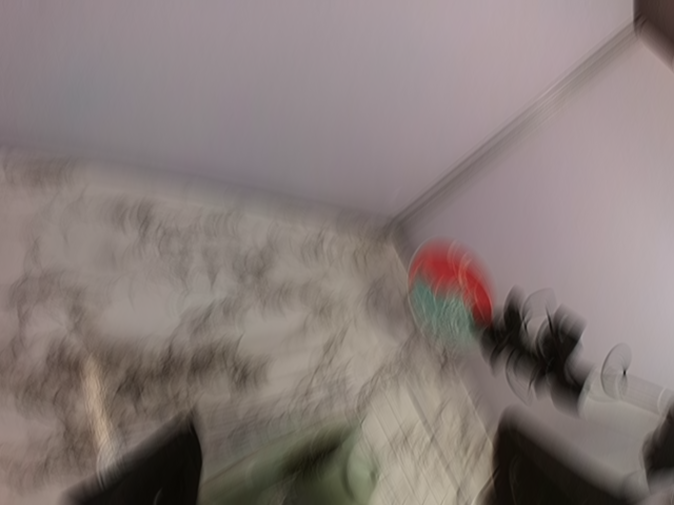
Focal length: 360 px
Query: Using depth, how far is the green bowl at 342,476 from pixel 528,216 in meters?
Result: 0.73 metres or so.
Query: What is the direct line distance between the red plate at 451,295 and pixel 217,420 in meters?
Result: Around 0.52 metres.
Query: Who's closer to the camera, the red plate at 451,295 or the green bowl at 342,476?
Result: The green bowl is the nearer one.
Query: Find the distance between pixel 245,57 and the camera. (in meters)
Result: 0.42 metres, roughly.
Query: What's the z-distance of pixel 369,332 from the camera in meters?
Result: The camera is 0.66 metres from pixel 369,332.
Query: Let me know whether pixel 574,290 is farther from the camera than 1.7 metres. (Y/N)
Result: N
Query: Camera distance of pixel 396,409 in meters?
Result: Depth: 0.59 metres.
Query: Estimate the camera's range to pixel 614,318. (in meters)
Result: About 0.64 metres from the camera.
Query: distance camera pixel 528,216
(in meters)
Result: Roughly 0.80 metres.
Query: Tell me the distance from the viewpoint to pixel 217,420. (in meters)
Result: Looks like 0.36 metres.
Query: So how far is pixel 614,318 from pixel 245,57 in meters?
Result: About 0.88 metres apart.
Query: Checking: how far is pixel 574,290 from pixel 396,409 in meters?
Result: Somewhere around 0.50 metres.
